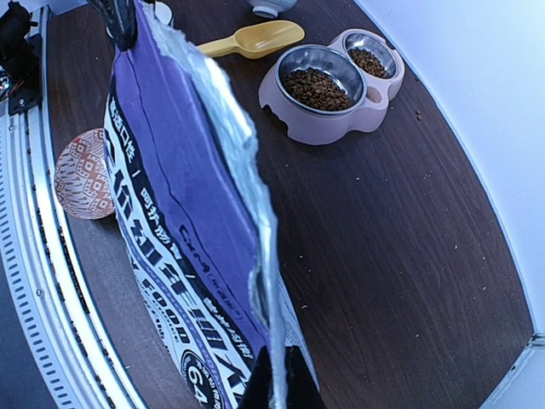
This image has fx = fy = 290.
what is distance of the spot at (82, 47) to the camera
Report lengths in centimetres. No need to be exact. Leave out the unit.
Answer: 40
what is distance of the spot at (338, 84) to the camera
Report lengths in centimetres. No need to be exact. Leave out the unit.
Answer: 44
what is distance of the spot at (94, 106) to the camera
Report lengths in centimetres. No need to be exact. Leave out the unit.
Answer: 37
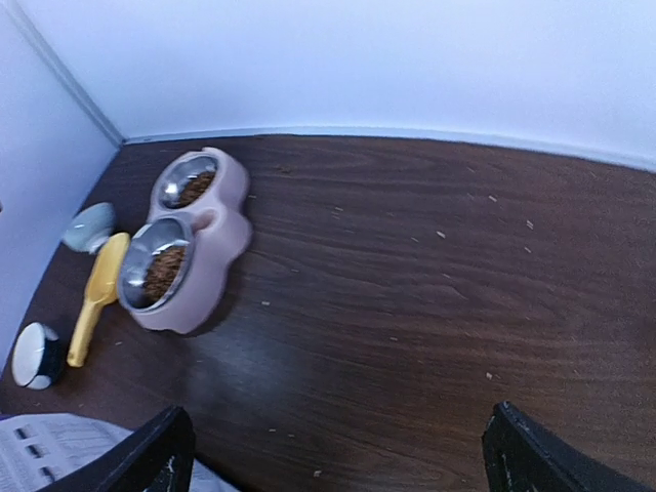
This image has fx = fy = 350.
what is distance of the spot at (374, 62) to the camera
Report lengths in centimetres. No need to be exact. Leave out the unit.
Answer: 43
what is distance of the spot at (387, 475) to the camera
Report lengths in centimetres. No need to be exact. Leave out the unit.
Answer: 28
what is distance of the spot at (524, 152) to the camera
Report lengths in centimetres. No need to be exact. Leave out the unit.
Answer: 43
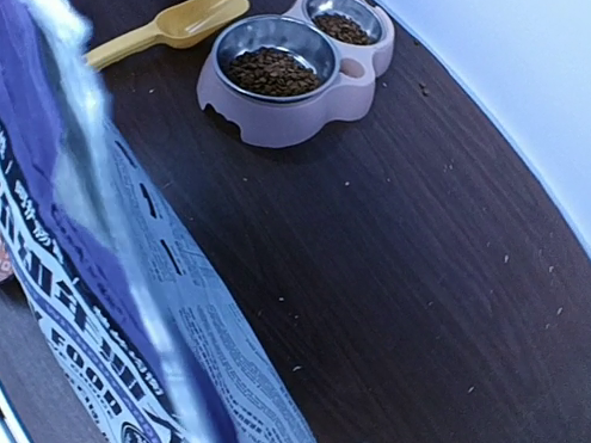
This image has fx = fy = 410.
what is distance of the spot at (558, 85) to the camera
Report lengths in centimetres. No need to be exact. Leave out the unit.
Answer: 47
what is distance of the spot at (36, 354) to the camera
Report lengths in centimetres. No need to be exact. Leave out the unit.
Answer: 30
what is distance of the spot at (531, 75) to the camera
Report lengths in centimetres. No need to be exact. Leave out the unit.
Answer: 50
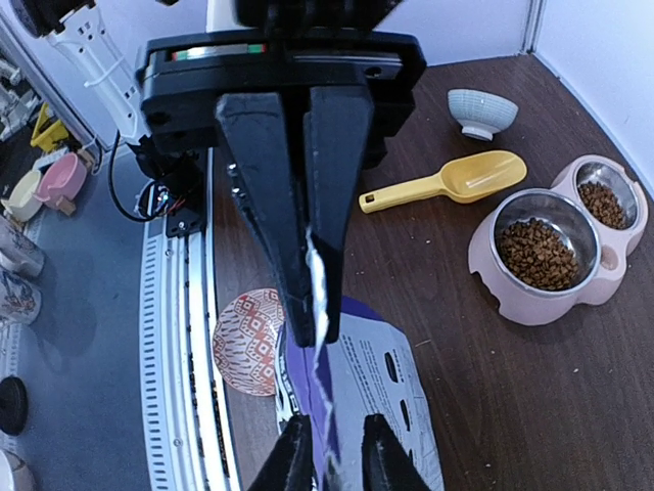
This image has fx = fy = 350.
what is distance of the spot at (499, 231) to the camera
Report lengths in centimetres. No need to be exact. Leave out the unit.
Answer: 39
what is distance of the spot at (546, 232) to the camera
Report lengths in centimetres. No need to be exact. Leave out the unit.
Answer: 38
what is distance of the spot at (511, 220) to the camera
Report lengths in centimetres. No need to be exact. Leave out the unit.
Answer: 39
